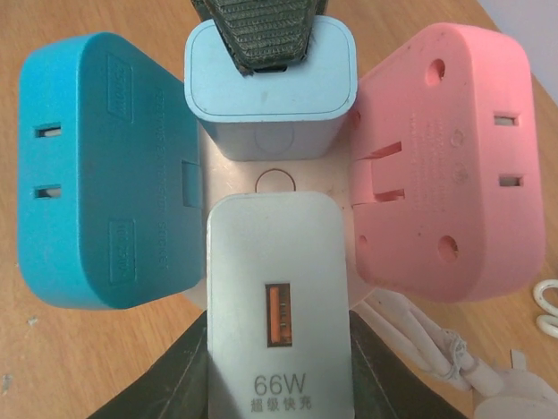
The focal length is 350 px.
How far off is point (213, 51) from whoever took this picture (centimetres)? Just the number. 8.7
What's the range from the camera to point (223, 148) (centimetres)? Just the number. 11.0
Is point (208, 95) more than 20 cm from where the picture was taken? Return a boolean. false
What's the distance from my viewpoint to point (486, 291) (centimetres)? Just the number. 7.1
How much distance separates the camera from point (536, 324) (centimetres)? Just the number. 29.0
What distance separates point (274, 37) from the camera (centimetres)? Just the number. 8.0
